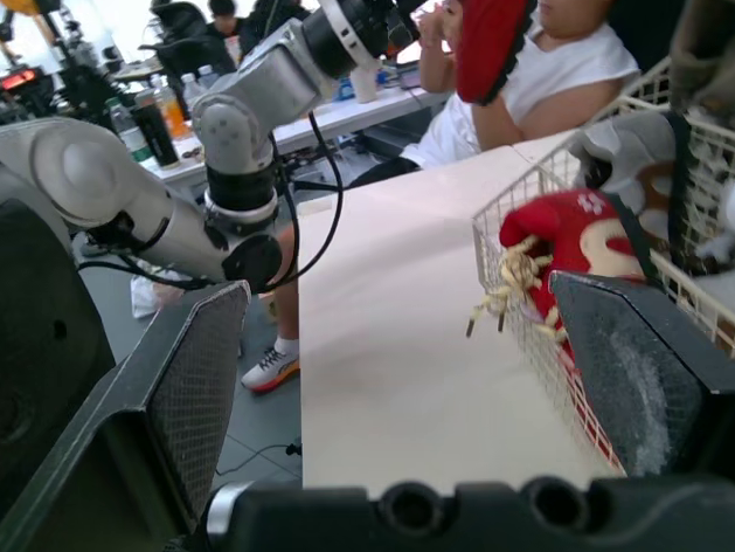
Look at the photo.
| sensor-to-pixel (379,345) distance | 47 centimetres. |
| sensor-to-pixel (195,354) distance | 7 centimetres. |
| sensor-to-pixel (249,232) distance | 44 centimetres. |
